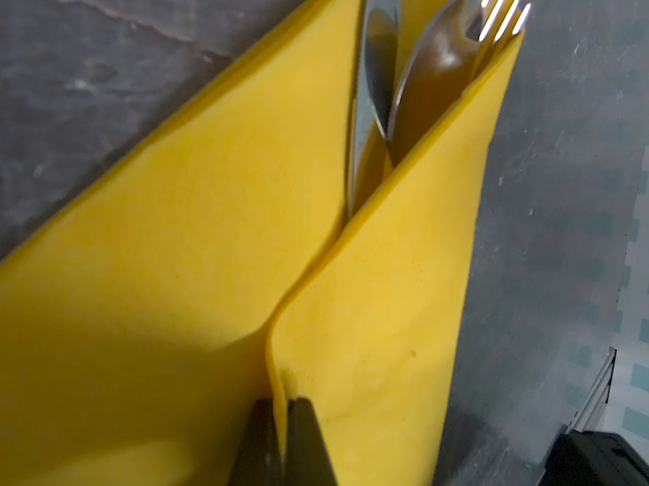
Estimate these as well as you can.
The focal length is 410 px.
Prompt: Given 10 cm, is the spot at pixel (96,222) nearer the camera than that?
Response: Yes

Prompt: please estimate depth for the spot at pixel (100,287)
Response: 6.3 cm

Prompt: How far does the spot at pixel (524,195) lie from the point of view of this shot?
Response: 22.0 cm

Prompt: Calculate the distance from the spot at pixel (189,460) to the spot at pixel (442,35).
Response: 11.3 cm

